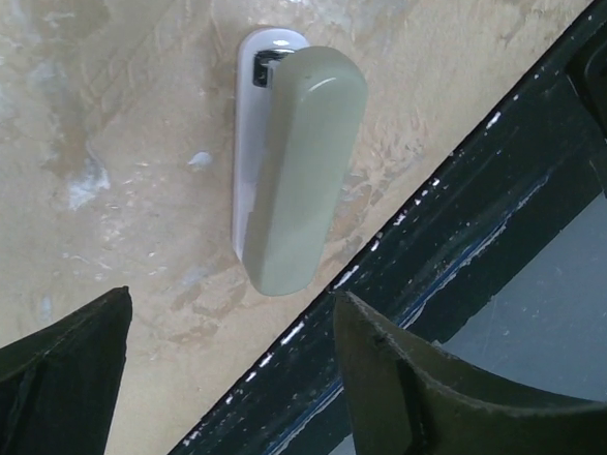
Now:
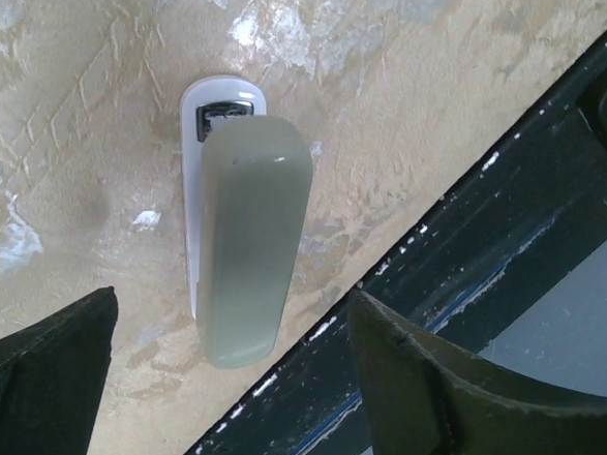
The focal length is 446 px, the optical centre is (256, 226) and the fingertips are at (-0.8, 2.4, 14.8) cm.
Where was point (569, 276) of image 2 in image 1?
[560, 235]
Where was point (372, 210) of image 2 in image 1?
[392, 162]
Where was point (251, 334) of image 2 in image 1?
[298, 264]
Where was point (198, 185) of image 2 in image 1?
[253, 123]
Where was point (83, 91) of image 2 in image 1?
[157, 37]
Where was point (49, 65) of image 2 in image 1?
[132, 12]
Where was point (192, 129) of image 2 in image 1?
[249, 74]
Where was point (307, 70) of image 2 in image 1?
[343, 28]
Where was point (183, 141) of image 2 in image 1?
[239, 85]
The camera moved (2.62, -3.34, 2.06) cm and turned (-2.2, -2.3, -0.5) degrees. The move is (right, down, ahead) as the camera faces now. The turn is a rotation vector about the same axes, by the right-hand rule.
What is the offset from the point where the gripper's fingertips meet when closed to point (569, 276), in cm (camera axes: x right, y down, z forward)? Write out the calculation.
Match in image 1: (560, 235)
Lens distortion: small
With the camera's turn undone = (560, 235) rotated by (2.2, 2.3, 0.5) degrees = (587, 221)
Disparity in y = 221 - 276 = -55 px
Pixels from centre = 221 - 226 = -5 px
Depth = (focal length · move down - pixels from centre · move ahead) / disparity = (446 · (-3.34) - (-5) · 2.06) / (-55) = (-1489.64 - (-10.3)) / (-55) = -1479.34 / (-55) = 26.9 cm
Right of the camera ≈ 19.1 cm
Down from the camera ≈ 3.1 cm
Offset = (right, down, depth) - fingertips = (19.1, 3.1, 26.9) - (-0.8, 2.4, 14.8) = (19.9, 0.7, 12.1) cm
Would the fingertips close on that exact spot? no
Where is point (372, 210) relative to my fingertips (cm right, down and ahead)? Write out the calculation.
Match in image 1: (392, 162)
Lens distortion: small
With the camera's turn undone = (392, 162) rotated by (2.2, 2.3, 0.5) degrees = (413, 145)
Disparity in y = 145 - 210 = -65 px
Pixels from centre = 145 - 226 = -81 px
Depth = (focal length · move down - pixels from centre · move ahead) / disparity = (446 · (-3.34) - (-81) · 2.06) / (-65) = (-1489.64 - (-166.86)) / (-65) = -1322.78 / (-65) = 20.4 cm
Right of the camera = (x - centre x) · depth / focal length = (372 - 256) · 20.4 / 446 = 5.3 cm
Down from the camera = (y - centre y) · depth / focal length = (210 - 226) · 20.4 / 446 = -0.7 cm
Offset = (right, down, depth) - fingertips = (5.3, -0.7, 20.4) - (-0.8, 2.4, 14.8) = (6.1, -3.1, 5.6) cm
Would the fingertips close on that exact spot? no
